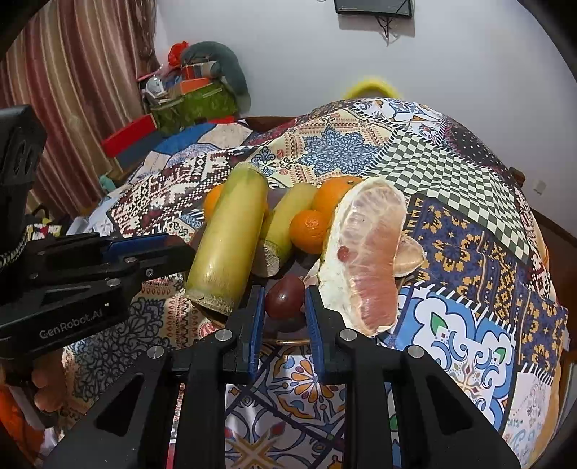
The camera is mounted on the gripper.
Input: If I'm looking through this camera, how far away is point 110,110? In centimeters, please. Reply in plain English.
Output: The z-distance from the camera to point 110,110 is 106.4 cm.
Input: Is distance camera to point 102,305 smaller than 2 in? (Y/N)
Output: N
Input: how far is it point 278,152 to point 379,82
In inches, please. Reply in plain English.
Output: Point 278,152 and point 379,82 are 41.8 in apart.
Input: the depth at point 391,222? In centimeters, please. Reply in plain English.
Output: The depth of point 391,222 is 13.9 cm.
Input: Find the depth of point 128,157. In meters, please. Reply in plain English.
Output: In this image, the depth of point 128,157 is roughly 0.792 m.
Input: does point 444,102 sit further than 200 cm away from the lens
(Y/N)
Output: N
